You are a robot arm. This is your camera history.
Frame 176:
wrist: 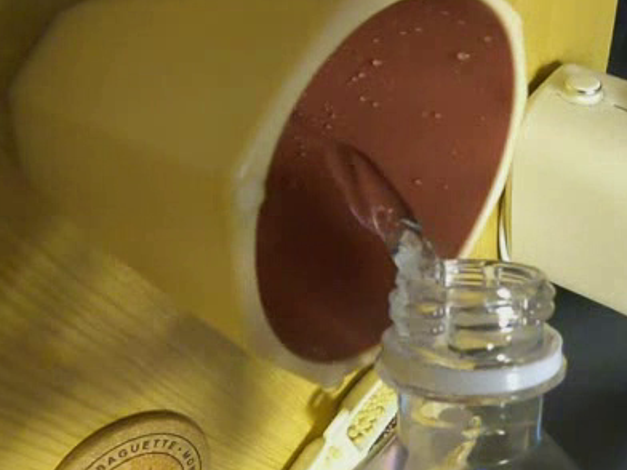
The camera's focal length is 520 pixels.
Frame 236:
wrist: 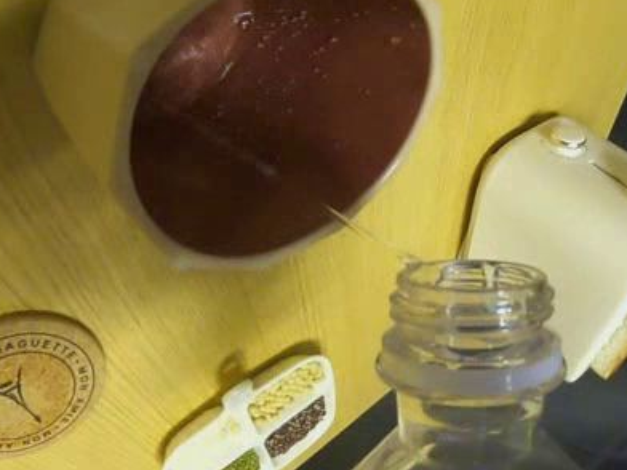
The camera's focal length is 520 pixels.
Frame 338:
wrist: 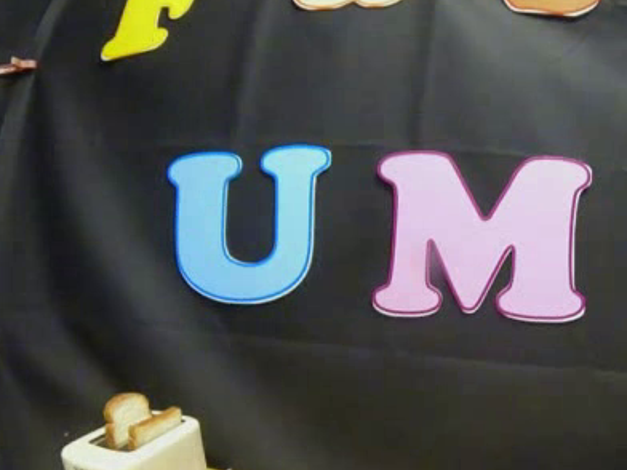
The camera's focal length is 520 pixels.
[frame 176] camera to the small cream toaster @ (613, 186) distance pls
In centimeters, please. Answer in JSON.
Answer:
{"result_cm": 32.0}
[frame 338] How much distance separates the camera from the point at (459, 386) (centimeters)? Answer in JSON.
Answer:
{"result_cm": 81.3}
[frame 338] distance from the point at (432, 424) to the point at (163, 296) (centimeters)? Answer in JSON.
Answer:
{"result_cm": 57.6}
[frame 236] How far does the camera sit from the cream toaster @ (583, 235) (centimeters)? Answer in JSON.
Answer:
{"result_cm": 33.3}
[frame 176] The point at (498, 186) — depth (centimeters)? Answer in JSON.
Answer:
{"result_cm": 10.8}
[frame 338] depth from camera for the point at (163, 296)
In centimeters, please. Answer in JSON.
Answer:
{"result_cm": 99.6}
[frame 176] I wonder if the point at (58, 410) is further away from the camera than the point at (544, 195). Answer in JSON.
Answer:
{"result": false}
